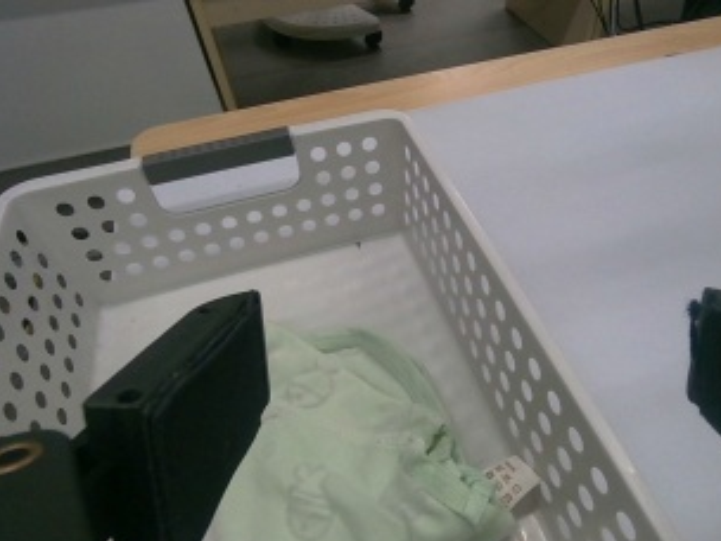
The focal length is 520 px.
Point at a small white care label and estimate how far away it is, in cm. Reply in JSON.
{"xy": [515, 478], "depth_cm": 21.6}
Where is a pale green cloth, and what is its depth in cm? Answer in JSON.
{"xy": [356, 494], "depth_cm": 20.6}
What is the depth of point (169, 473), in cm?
6.3
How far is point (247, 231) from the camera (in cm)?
30.5
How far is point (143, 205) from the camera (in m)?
0.273
